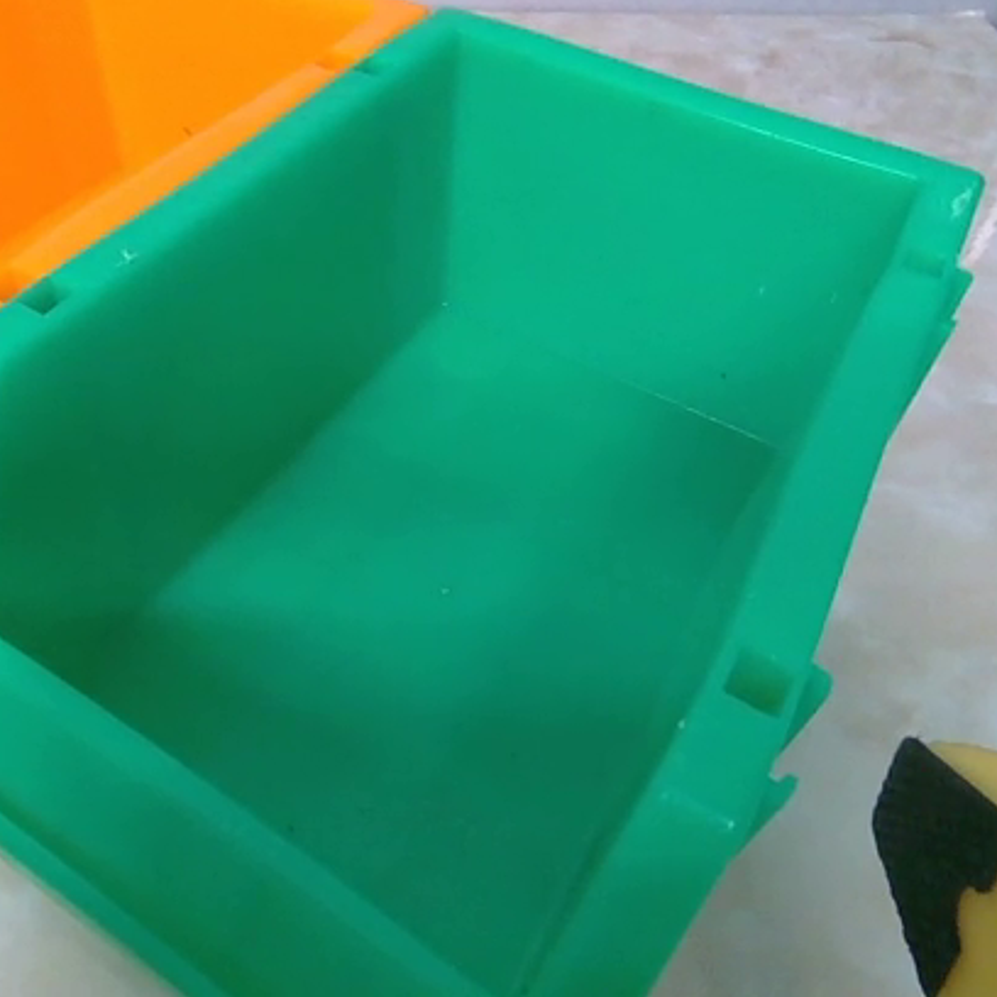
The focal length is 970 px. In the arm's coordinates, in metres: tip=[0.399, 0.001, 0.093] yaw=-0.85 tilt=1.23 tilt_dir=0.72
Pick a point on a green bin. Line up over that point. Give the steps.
Green bin: at (367, 543)
Going straight down, the gripper lands at: (417, 921)
Gap right in the picture ≈ -0.010 m
Gap up in the picture ≈ 0.091 m
Picture right, in the arm's axes = (cos(yaw), sin(yaw)) = (cos(-0.85), sin(-0.85)) = (0.660, -0.751)
Picture up, in the arm's axes = (-sin(yaw), cos(yaw)) = (0.751, 0.660)
Move = gap right × picture right + gap up × picture up = -0.010 × (0.660, -0.751) + 0.091 × (0.751, 0.660) = (0.062, 0.068) m
Target = tip + move = (0.399, 0.001) + (0.062, 0.068) = (0.461, 0.069) m
Length of the move = √(0.062² + 0.068²) = 0.092 m
Lined up to begin with (within 0.02 m)? 0.092 ≥ 0.02, so no
